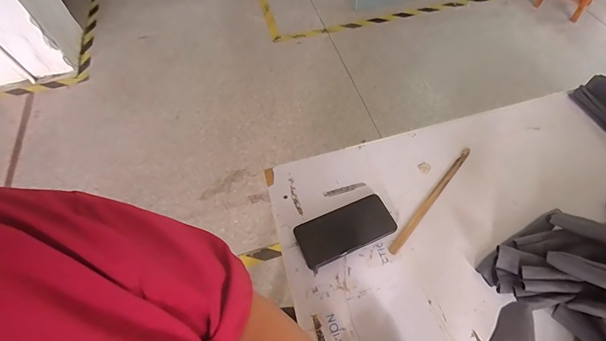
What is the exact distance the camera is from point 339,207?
58.0cm

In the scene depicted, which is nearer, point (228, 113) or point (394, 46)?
point (228, 113)

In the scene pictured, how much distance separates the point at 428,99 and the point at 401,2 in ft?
2.53

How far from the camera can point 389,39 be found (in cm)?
200.4

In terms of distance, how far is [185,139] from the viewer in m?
1.73

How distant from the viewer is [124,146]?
1.74m

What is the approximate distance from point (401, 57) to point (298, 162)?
5.300 ft

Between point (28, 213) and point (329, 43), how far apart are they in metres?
2.03

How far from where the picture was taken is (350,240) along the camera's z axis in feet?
1.76

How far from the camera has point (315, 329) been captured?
19.23 inches

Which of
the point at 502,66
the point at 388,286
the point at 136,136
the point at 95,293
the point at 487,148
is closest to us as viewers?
the point at 95,293

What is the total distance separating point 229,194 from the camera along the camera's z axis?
1.53 meters

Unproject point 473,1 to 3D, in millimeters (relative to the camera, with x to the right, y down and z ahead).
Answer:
(1204, -1193, 2145)

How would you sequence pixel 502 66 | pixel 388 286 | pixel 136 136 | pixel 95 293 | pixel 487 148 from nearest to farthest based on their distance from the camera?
1. pixel 95 293
2. pixel 388 286
3. pixel 487 148
4. pixel 136 136
5. pixel 502 66

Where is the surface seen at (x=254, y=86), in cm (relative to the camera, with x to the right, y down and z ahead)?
(-27.6, -48.8, 188.5)

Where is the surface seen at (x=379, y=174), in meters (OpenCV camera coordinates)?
(0.148, 0.007, 0.608)

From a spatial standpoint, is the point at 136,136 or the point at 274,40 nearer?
the point at 136,136

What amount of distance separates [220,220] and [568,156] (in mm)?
1307

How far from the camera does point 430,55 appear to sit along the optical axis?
1.99 meters

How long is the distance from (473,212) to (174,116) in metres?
1.65

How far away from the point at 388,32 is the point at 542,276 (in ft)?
6.32

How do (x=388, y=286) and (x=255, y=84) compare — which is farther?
(x=255, y=84)

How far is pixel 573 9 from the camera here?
198.2 centimetres
